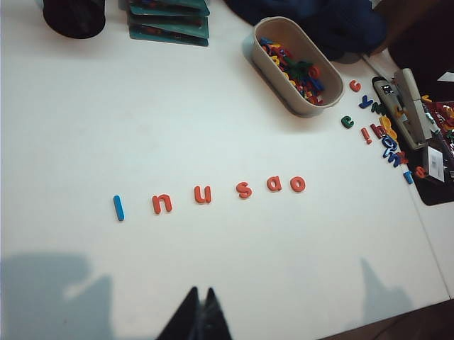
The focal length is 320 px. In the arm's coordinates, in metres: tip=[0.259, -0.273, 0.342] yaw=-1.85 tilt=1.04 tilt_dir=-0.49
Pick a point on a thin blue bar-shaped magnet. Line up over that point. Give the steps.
Thin blue bar-shaped magnet: pixel (120, 215)
Spot straight below the gripper: (126, 330)
Error right in the image ~ -0.028 m
Error up in the image ~ 0.124 m
Image right, in the arm's axes = (cos(yaw), sin(yaw)) = (cos(-1.85), sin(-1.85)) = (-0.276, -0.961)
Image up, in the arm's axes = (-sin(yaw), cos(yaw)) = (0.961, -0.276)
Move = error right * image right + error up * image up = -0.028 * (-0.276, -0.961) + 0.124 * (0.961, -0.276) = (0.127, -0.007) m
Target = tip + move = (0.259, -0.273) + (0.127, -0.007) = (0.386, -0.280) m
Length of the move = sqrt(0.127**2 + (-0.007)**2) = 0.127 m
Lined up already (within 0.02 m)? 0.127 >= 0.02, so no
